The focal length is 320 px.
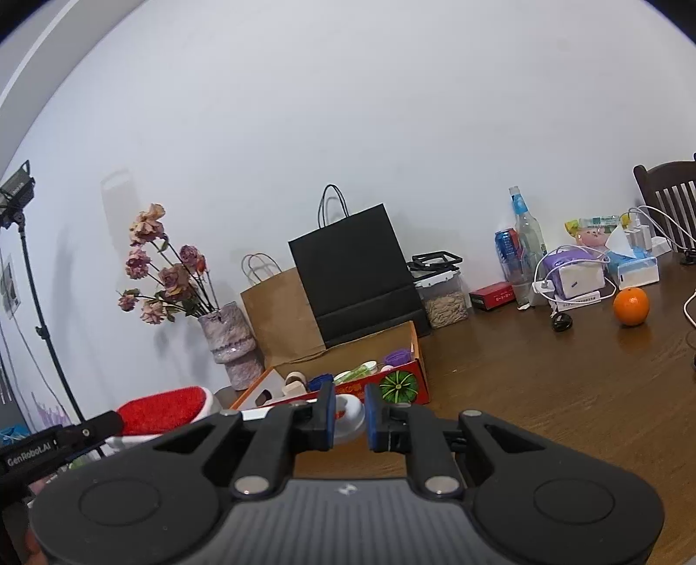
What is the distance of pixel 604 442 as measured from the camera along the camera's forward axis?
0.714 ft

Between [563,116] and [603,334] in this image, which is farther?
[563,116]

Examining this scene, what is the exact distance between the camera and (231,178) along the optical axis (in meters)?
0.868

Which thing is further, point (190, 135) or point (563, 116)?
point (190, 135)

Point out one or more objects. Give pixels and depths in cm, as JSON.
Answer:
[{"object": "brown wooden bench", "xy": [543, 392], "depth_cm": 34.8}, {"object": "open orange cardboard box", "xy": [404, 385], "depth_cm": 44.7}]

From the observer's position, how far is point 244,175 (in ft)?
2.820

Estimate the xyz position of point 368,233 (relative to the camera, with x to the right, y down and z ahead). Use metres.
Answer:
(0.046, -0.187, 0.737)

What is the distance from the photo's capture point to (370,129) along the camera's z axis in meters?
0.777

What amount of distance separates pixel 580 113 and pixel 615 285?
1.910 ft

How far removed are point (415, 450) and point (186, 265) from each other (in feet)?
2.661

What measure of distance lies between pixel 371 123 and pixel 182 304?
733 millimetres

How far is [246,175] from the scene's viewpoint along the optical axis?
85.9 centimetres

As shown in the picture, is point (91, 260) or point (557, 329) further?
point (91, 260)

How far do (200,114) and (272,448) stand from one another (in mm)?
1125

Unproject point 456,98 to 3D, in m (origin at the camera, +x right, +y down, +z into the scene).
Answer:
(0.295, -0.596, 0.713)

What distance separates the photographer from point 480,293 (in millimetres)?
756

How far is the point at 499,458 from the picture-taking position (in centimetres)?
6.2

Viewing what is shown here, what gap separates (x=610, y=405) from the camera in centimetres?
25.6
